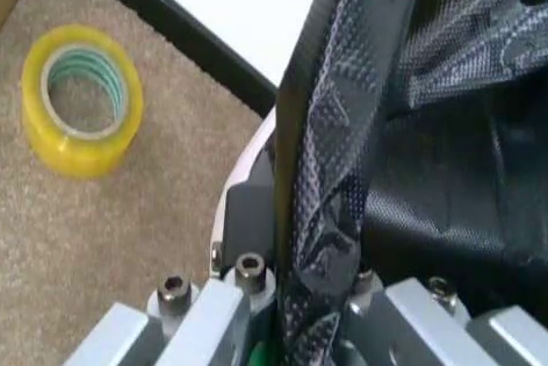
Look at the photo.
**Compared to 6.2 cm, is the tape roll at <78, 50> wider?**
Yes

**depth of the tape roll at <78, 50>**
Roughly 41.3 cm

